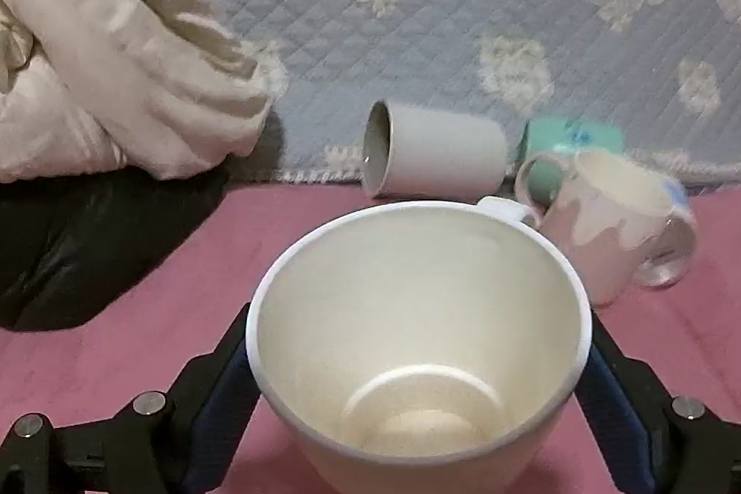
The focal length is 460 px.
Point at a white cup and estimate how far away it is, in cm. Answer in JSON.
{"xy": [419, 151], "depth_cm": 35.7}
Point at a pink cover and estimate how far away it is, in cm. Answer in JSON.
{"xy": [727, 340], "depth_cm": 30.9}
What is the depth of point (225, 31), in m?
0.323
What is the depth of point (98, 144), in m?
0.229
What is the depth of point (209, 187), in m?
0.327
